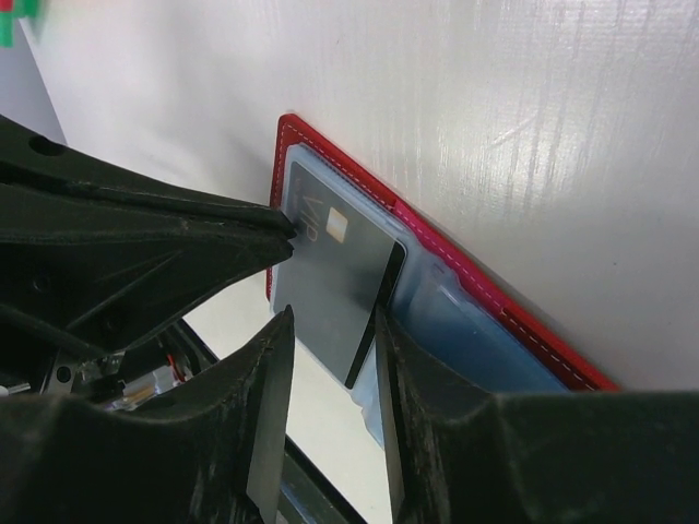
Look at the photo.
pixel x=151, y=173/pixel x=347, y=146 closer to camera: Pixel x=347, y=146.
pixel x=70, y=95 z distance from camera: 45.0 cm.
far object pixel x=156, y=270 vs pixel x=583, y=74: Pixel x=156, y=270.
